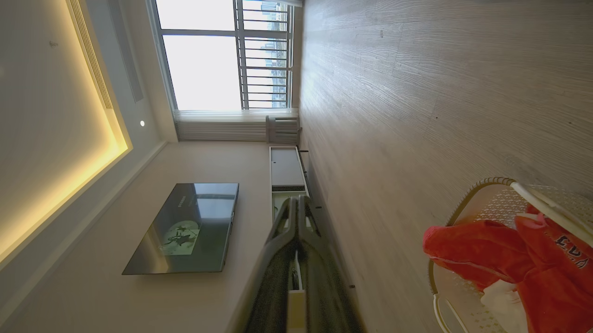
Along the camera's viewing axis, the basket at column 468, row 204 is 39.2 centimeters out.
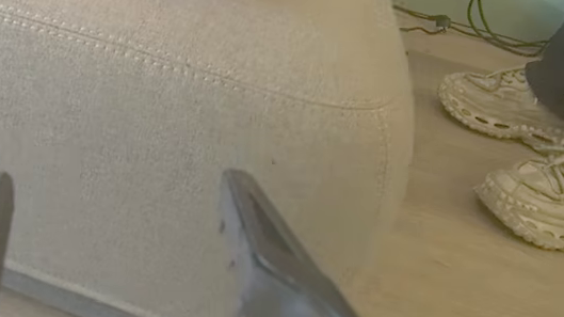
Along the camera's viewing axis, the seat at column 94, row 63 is 32.3 centimeters out.
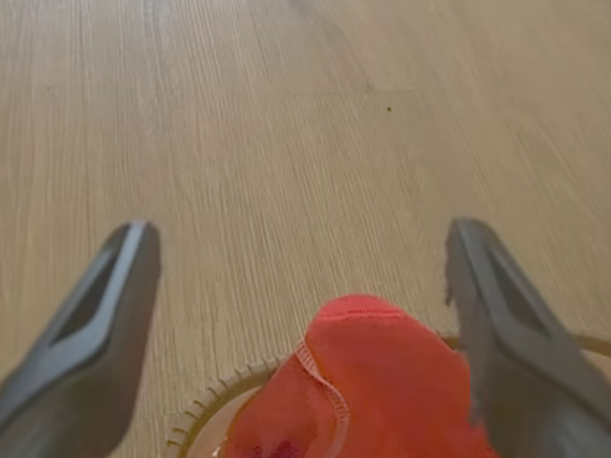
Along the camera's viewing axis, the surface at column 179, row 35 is 76.1 centimeters out.
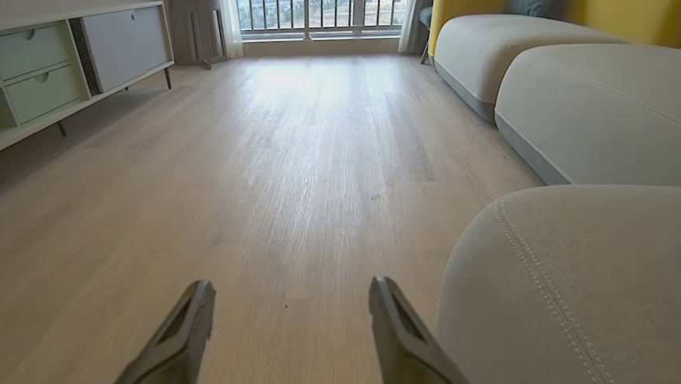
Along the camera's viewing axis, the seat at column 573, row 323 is 31.4 centimeters out.
